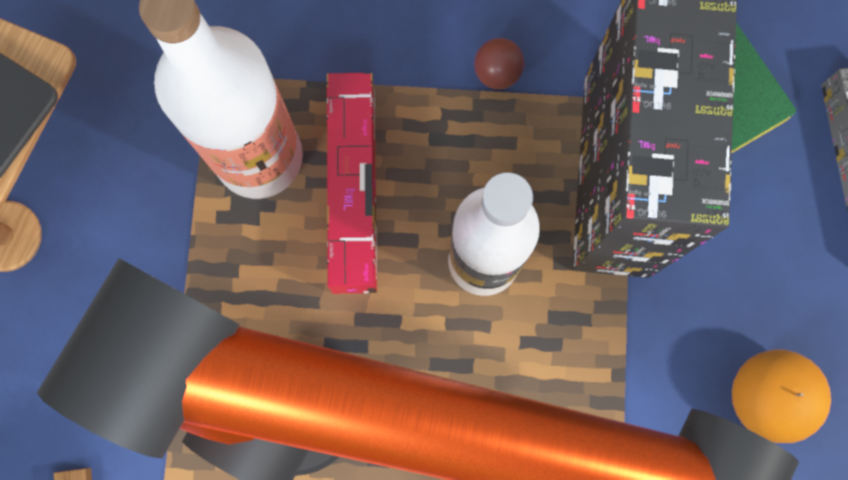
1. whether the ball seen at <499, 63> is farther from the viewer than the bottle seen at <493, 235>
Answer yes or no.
yes
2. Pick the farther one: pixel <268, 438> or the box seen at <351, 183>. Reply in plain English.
As for pixel <268, 438> and the box seen at <351, 183>, the farther away is the box seen at <351, 183>.
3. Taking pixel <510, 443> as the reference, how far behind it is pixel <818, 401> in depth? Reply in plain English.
Pixel <818, 401> is more remote from the camera than pixel <510, 443> by 18.5 centimetres.
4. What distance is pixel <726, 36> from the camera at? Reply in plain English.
The distance from the camera to pixel <726, 36> is 61.7 centimetres.
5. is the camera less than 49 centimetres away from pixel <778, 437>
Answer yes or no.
no
